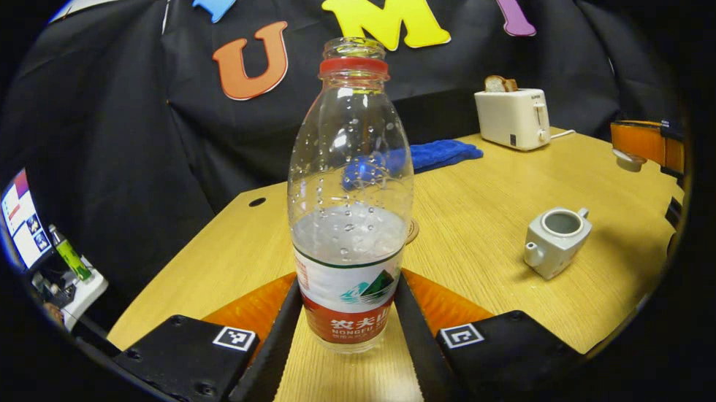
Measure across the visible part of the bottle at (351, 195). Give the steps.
Actual size ≈ 5.3 cm
Endpoints: (288, 195), (412, 195)
Size in pixels = 412 - 288 = 124 px
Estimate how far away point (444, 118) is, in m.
0.646
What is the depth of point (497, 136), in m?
0.518
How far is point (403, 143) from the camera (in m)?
0.096
